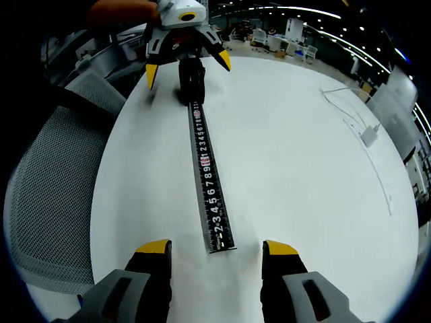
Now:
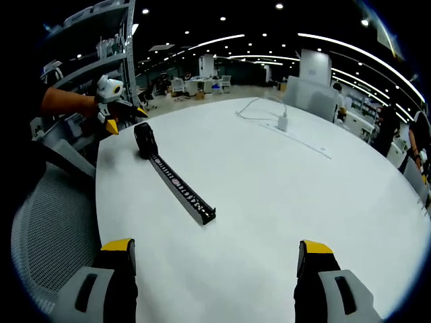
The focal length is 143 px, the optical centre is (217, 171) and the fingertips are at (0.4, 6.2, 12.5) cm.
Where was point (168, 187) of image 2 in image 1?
[193, 162]
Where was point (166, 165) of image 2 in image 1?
[205, 126]
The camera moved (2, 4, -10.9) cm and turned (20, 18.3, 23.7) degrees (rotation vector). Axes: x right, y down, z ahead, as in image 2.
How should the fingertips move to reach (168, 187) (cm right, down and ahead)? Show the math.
Same point in image 1: (193, 162)
Lens distortion: small
Without the rotation = (193, 162) rotated by (-20, -18.3, -23.7) degrees = (149, 237)
Disparity in y = 237 - 187 = 50 px
Pixels from centre = 237 - 171 = 66 px
Depth = (focal length * move down - pixels from centre * move ahead) / disparity = (143 * 4 - 66 * (-10.9)) / 50 = (572 - (-719.4)) / 50 = 1291.4 / 50 = 25.8 cm
Right of the camera: about -9.2 cm
Down from the camera: about 3.1 cm
Offset = (right, down, depth) - fingertips = (-9.2, 3.1, 25.8) - (0.4, 6.2, 12.5) = (-9.6, -3.1, 13.3) cm
Between the fingers? no
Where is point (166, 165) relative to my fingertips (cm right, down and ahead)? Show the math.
Same point in image 1: (205, 126)
Lens distortion: small
Without the rotation = (205, 126) rotated by (-20, -18.3, -23.7) degrees = (150, 193)
Disparity in y = 193 - 165 = 28 px
Pixels from centre = 193 - 171 = 22 px
Depth = (focal length * move down - pixels from centre * move ahead) / disparity = (143 * 4 - 22 * (-10.9)) / 28 = (572 - (-239.8)) / 28 = 811.8 / 28 = 29.0 cm
Right of the camera: about -10.8 cm
Down from the camera: about -1.3 cm
Offset = (right, down, depth) - fingertips = (-10.8, -1.3, 29.0) - (0.4, 6.2, 12.5) = (-11.2, -7.5, 16.5) cm
Between the fingers? no
